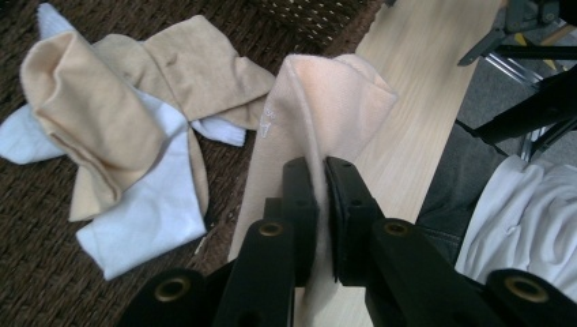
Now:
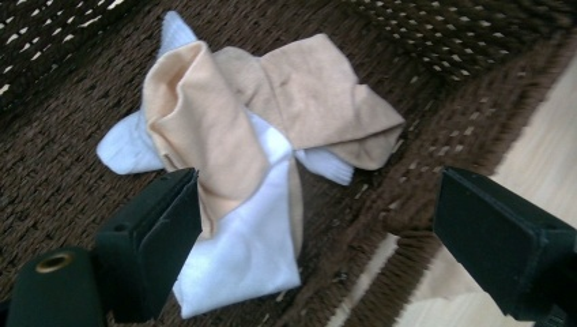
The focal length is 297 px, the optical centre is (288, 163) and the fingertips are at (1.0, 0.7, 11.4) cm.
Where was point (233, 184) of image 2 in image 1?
[132, 157]
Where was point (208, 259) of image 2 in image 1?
[122, 225]
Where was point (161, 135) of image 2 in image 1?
[47, 118]
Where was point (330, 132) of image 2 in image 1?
[218, 102]
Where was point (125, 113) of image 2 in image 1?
[17, 107]
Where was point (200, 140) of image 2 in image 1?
[90, 120]
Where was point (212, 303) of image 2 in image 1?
[131, 261]
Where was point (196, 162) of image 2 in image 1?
[90, 140]
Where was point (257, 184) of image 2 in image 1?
[158, 154]
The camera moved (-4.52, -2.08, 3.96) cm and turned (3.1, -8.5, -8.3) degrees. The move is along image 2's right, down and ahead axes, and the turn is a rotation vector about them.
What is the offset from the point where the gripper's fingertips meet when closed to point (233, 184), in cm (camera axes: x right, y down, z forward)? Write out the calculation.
Match in image 1: (132, 157)
Lens distortion: small
With the camera's turn undone = (132, 157) rotated by (-3.1, 8.5, 8.3) degrees = (186, 155)
Shift in x = 186 - 233 = -47 px
Pixels from centre = 186 - 288 = -102 px
Depth = (focal length * move right - pixels from centre * move ahead) / shift = (297 * (-4.52) - (-102) * 3.96) / (-47) = (-1342.44 - (-403.92)) / (-47) = -938.52 / (-47) = 20.0 cm
Right of the camera = (x - centre x) * depth / focal length = (233 - 288) * 20.0 / 297 = -3.7 cm
Down from the camera = (y - centre y) * depth / focal length = (184 - 163) * 20.0 / 297 = 1.4 cm
From the fingertips = (right, down, depth) - fingertips = (-3.7, 1.4, 20.0) - (1.0, 0.7, 11.4) = (-4.7, 0.7, 8.6) cm
If I closed now, would that point be between the fingertips? no
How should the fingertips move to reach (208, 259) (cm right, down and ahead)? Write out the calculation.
Match in image 1: (122, 225)
Lens distortion: small
With the camera's turn undone = (122, 225) rotated by (-3.1, 8.5, 8.3) degrees = (167, 217)
Shift in y = 217 - 259 = -42 px
Pixels from centre = 217 - 163 = 54 px
Depth = (focal length * move down - pixels from centre * move ahead) / shift = (297 * (-2.08) - 54 * 3.96) / (-42) = (-617.76 - 213.84) / (-42) = -831.6 / (-42) = 19.8 cm
Right of the camera = (x - centre x) * depth / focal length = (208 - 288) * 19.8 / 297 = -5.3 cm
Down from the camera = (y - centre y) * depth / focal length = (259 - 163) * 19.8 / 297 = 6.4 cm
From the fingertips = (right, down, depth) - fingertips = (-5.3, 6.4, 19.8) - (1.0, 0.7, 11.4) = (-6.3, 5.7, 8.4) cm
If I closed now, would that point be between the fingertips? no
